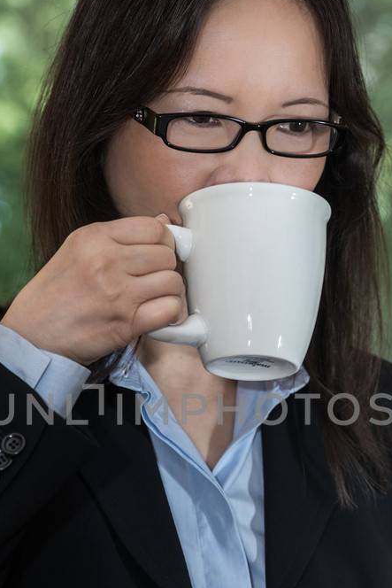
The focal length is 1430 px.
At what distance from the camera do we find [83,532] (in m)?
1.21

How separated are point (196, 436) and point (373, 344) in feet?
0.88

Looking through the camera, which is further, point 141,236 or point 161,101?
point 161,101

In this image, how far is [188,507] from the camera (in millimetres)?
1259

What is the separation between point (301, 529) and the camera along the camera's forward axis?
127 cm

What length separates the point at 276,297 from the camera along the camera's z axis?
104 cm

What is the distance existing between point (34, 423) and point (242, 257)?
0.19 metres

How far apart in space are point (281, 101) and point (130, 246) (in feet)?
1.02

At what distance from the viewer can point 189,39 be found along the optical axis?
133 centimetres

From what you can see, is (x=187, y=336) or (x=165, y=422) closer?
(x=187, y=336)

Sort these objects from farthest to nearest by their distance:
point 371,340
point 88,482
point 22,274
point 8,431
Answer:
point 22,274 > point 371,340 > point 88,482 > point 8,431

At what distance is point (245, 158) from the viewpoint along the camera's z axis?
1.27 m

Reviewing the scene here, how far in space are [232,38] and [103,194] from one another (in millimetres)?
213

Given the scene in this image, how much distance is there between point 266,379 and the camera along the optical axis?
1.12m

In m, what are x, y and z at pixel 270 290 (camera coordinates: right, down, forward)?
(0.05, 0.00, 1.04)

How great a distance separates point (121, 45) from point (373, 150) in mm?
322

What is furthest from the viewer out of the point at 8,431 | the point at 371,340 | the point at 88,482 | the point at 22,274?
the point at 22,274

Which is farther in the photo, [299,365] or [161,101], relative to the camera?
[161,101]

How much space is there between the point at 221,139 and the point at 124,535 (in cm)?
36

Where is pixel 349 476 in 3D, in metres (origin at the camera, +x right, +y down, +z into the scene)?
(0.15, 0.17, 1.36)

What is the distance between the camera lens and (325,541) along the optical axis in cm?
131

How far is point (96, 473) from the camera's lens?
1224 millimetres

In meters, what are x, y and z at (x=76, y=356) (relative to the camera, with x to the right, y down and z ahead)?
(-0.09, 0.05, 1.06)
